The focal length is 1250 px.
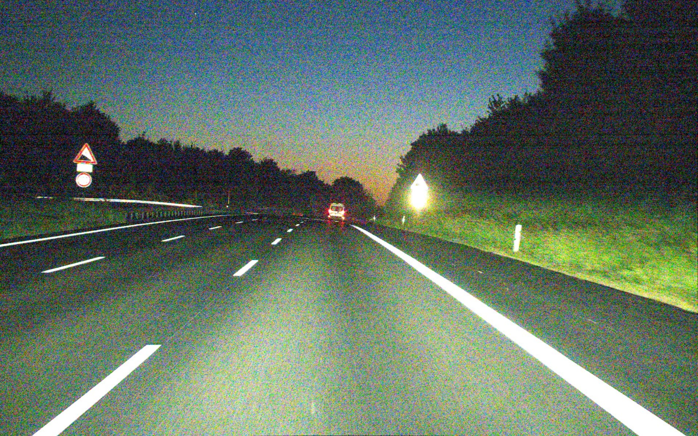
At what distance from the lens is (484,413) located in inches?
352

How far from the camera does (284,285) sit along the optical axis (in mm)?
21503

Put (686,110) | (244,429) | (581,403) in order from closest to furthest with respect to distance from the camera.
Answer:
1. (244,429)
2. (581,403)
3. (686,110)

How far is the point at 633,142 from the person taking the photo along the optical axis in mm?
37019

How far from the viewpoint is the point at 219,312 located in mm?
16275

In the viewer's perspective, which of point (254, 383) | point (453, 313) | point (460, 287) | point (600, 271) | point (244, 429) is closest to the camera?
point (244, 429)

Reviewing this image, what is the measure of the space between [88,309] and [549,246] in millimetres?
20384

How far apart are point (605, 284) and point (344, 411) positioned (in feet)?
50.0

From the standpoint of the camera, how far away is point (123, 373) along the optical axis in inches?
420

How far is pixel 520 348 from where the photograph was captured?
12.7 m

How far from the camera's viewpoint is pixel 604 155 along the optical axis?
4260 cm

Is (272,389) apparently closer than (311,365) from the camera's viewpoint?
Yes

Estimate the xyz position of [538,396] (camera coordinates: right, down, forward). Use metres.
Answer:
(1.51, 1.43, 9.78)

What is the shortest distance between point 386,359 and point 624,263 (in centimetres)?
1651

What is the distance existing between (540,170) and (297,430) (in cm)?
4831

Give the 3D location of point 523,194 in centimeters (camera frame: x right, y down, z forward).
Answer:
(829, -88, 5831)

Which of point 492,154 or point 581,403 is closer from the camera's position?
point 581,403

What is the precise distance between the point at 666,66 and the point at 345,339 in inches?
1053

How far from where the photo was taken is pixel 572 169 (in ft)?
162

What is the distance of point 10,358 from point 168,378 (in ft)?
6.13

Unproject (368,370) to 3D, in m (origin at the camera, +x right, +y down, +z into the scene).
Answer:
(0.19, 1.39, 11.13)

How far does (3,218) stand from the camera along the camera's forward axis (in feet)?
144
